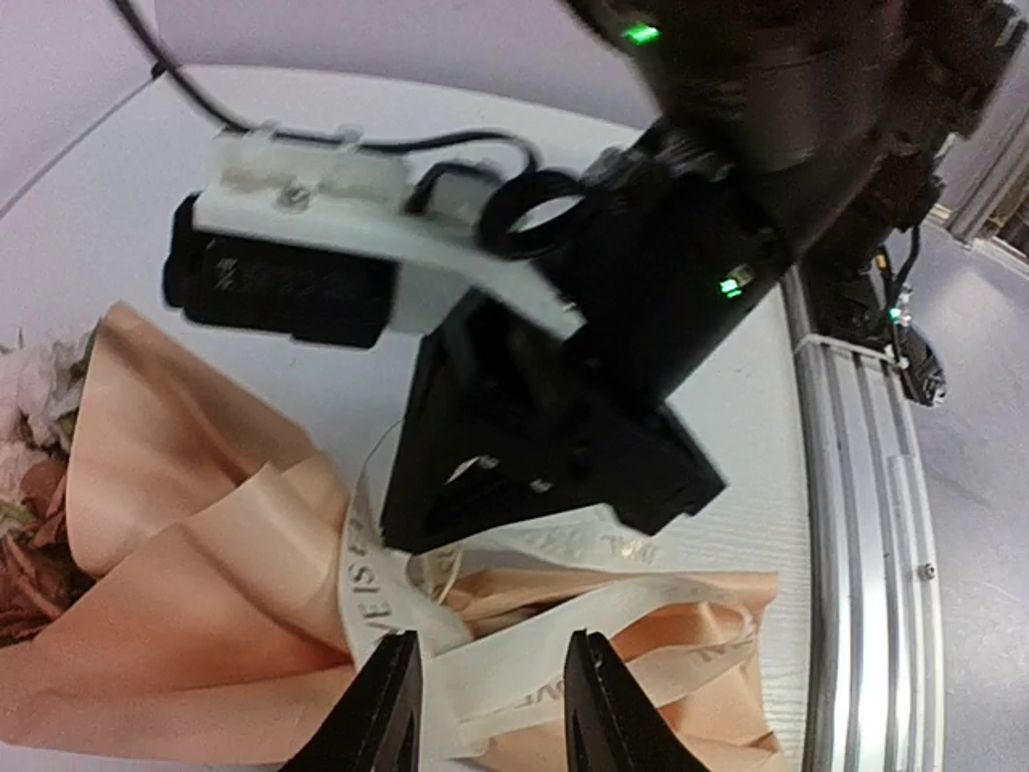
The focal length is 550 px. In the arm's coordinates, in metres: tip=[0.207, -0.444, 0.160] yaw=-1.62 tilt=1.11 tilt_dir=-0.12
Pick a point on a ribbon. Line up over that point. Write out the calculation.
Ribbon: at (531, 677)
Going straight down, the gripper lands at: (473, 689)
Offset right in the picture ≈ 0.018 m
Offset up in the picture ≈ 0.004 m
Picture right, in the arm's axes = (cos(yaw), sin(yaw)) = (cos(-1.62), sin(-1.62)) = (-0.049, -0.999)
Picture up, in the arm's axes = (-sin(yaw), cos(yaw)) = (0.999, -0.049)
Move = offset right × picture right + offset up × picture up = 0.018 × (-0.049, -0.999) + 0.004 × (0.999, -0.049) = (0.003, -0.018) m
New position = tip + move = (0.207, -0.444) + (0.003, -0.018) = (0.210, -0.462) m
Distance to move = √(0.003² + (-0.018)²) = 0.018 m
Lined up before the move (within 0.02 m)? 0.018 < 0.02, so yes
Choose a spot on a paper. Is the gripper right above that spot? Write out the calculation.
Paper: at (179, 549)
Going straight down, the gripper lands at: (473, 689)
Offset right in the picture ≈ -0.099 m
Offset up in the picture ≈ 0.032 m
Picture right, in the arm's axes = (cos(yaw), sin(yaw)) = (cos(-1.62), sin(-1.62)) = (-0.049, -0.999)
Picture up, in the arm's axes = (-sin(yaw), cos(yaw)) = (0.999, -0.049)
Move = offset right × picture right + offset up × picture up = -0.099 × (-0.049, -0.999) + 0.032 × (0.999, -0.049) = (0.037, 0.097) m
New position = tip + move = (0.207, -0.444) + (0.037, 0.097) = (0.244, -0.347) m
Distance to move = √(0.037² + 0.097²) = 0.104 m
Lined up (within 0.02 m)? 0.104 ≥ 0.02, so no
